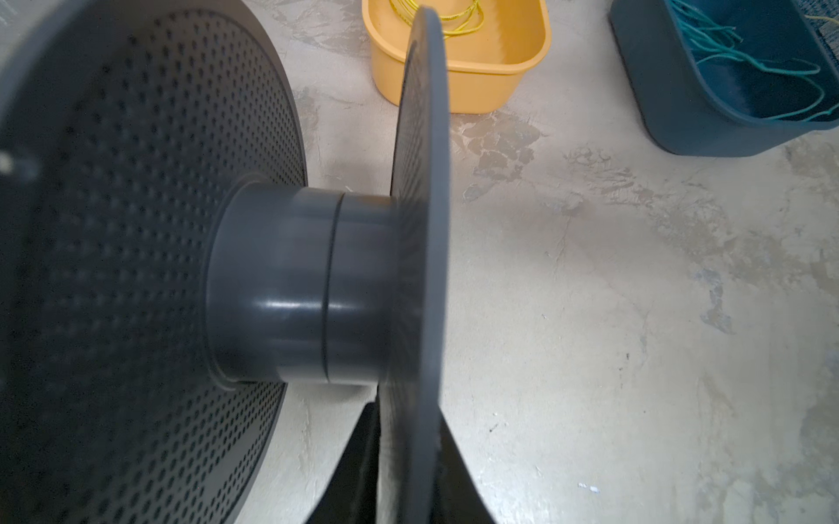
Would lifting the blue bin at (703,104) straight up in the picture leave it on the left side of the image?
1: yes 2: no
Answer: 2
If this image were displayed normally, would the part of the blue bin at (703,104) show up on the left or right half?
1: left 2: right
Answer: 2
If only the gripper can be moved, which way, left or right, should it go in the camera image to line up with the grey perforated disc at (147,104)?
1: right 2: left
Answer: 2
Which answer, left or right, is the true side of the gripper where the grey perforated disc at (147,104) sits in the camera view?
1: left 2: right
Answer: 1
